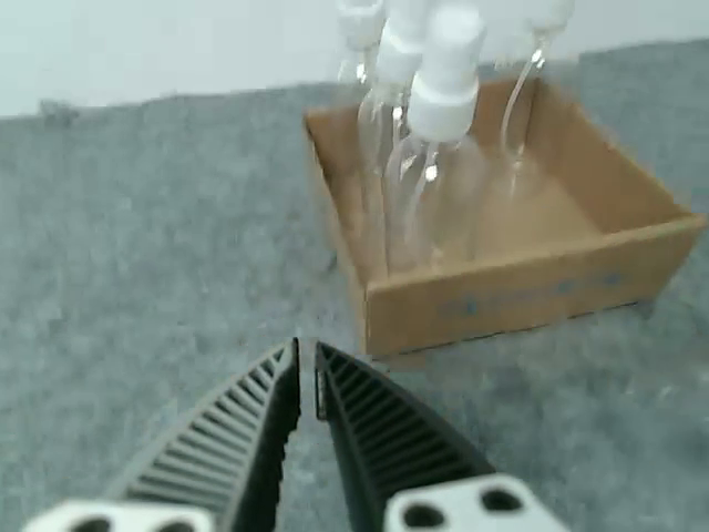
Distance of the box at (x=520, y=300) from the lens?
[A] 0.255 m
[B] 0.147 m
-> [A] 0.255 m
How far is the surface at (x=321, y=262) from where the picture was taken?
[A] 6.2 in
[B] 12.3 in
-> [B] 12.3 in
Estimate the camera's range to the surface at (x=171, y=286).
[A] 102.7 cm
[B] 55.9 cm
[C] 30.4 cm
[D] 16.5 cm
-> [C] 30.4 cm
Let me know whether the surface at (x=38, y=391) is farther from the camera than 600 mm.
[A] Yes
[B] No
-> [B] No
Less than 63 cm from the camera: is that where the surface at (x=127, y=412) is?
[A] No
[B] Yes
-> [B] Yes
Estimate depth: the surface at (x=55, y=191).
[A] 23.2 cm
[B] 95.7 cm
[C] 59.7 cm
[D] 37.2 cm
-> [D] 37.2 cm
